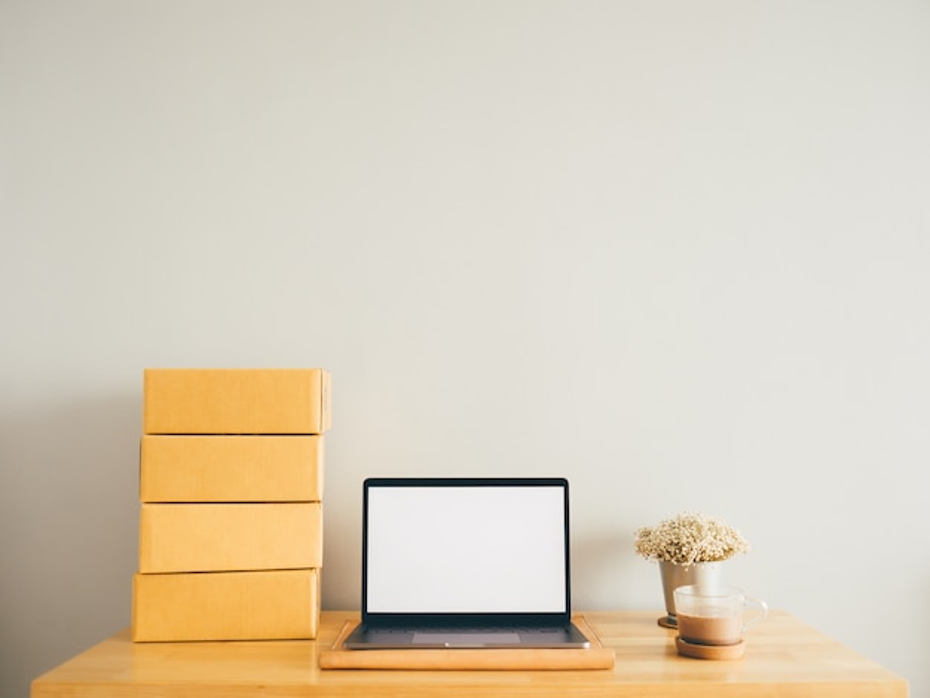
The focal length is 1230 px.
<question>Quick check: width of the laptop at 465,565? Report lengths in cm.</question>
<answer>30.4 centimetres</answer>
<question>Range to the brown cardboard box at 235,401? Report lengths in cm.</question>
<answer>181.5 centimetres</answer>
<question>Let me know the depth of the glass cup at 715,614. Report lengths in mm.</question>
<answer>1686 millimetres</answer>
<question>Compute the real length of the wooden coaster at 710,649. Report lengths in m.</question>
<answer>0.093 metres</answer>
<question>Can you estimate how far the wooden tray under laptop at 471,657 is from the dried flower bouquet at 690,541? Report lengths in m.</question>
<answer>0.417 metres</answer>
